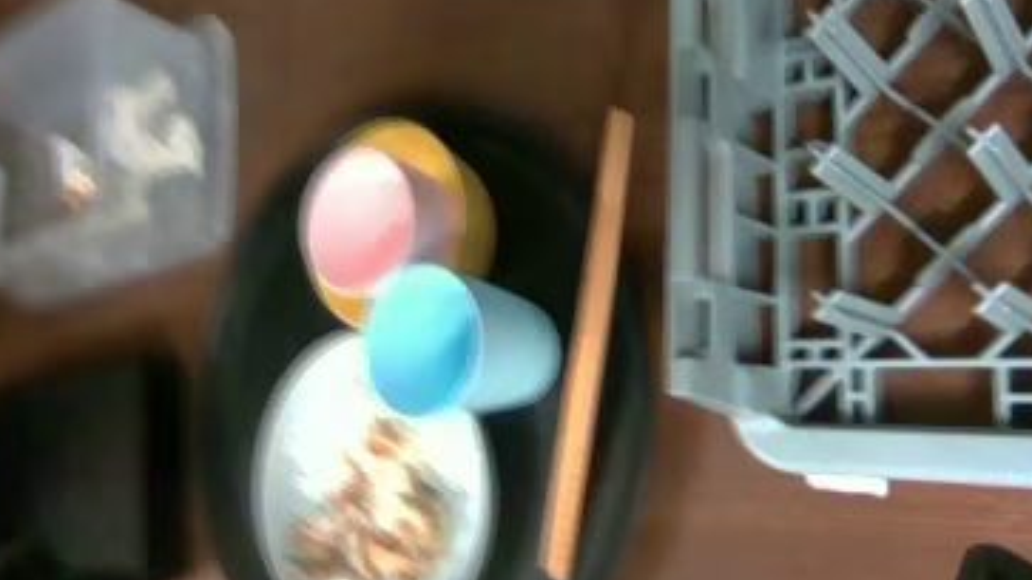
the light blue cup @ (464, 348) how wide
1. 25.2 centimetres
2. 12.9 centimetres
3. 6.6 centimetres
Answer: 3. 6.6 centimetres
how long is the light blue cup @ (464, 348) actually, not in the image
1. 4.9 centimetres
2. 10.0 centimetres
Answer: 2. 10.0 centimetres
